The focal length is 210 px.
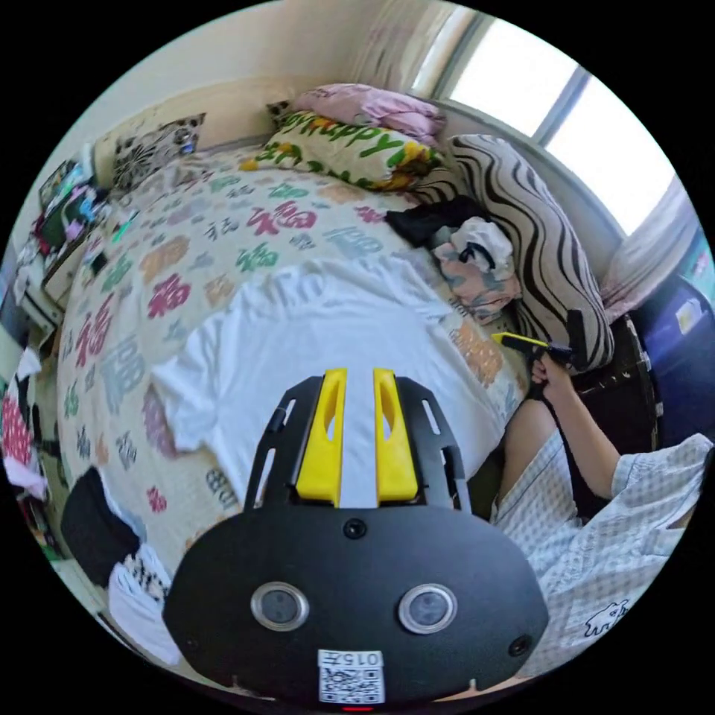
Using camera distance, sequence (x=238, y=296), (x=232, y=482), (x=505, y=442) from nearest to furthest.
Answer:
(x=232, y=482) → (x=238, y=296) → (x=505, y=442)

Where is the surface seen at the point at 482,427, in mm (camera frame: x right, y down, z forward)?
(381, 195, 582)

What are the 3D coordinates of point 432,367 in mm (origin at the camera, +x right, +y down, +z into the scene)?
(209, 5, 604)

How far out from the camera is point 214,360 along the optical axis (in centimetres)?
45.9

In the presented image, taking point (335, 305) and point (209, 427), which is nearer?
point (209, 427)

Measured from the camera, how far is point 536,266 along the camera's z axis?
22.70 inches

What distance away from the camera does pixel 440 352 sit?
0.632 metres

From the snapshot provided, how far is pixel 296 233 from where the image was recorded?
0.686m

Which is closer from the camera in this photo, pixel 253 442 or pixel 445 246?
pixel 253 442

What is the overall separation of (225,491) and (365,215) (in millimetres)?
1148

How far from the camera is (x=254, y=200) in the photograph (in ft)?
2.425

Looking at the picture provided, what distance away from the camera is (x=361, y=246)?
73.3 centimetres

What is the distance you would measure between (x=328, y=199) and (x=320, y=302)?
2.279 ft

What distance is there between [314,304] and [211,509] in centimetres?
60.0

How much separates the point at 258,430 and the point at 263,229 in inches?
28.81

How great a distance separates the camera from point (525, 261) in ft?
1.998

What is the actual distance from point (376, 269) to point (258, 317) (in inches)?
16.81

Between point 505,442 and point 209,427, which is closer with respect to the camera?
point 209,427

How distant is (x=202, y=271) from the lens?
55.1 centimetres

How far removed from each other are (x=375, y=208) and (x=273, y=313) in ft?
2.659

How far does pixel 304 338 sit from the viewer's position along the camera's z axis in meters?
0.535

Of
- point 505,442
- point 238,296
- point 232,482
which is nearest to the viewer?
point 232,482

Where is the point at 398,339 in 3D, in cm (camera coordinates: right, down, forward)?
(10.7, -7.6, 60.5)
